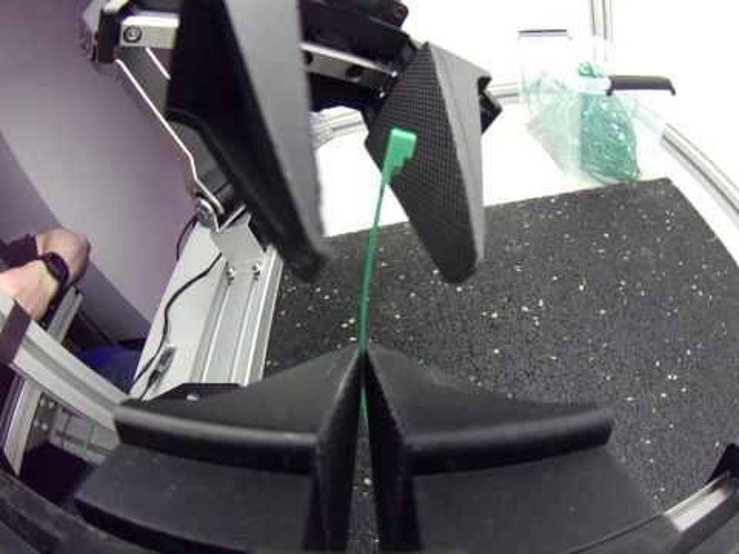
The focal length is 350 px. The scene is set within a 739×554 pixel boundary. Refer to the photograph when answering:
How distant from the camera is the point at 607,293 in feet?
0.99

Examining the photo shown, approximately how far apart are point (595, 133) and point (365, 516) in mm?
481

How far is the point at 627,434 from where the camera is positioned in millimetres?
210

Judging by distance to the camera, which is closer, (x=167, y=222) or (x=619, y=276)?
(x=619, y=276)

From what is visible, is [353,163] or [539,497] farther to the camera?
[353,163]

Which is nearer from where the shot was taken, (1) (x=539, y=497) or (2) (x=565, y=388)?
(1) (x=539, y=497)

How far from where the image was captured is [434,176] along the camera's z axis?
0.09m

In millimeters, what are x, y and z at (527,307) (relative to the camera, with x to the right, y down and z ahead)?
(156, 31, 321)

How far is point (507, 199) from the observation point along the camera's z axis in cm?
44.4

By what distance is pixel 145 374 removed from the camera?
0.39 meters

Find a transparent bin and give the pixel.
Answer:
[590,108]

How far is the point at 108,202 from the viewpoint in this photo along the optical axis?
1.15 metres

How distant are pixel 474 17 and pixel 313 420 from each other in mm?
770

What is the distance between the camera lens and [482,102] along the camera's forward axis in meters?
0.13

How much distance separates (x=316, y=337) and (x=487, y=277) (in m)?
0.19

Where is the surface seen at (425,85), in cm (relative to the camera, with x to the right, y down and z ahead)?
(1.7, -5.9, 9.5)

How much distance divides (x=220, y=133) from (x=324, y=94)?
0.171ft

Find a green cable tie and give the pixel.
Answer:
(368, 262)

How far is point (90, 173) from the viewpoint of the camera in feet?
3.40
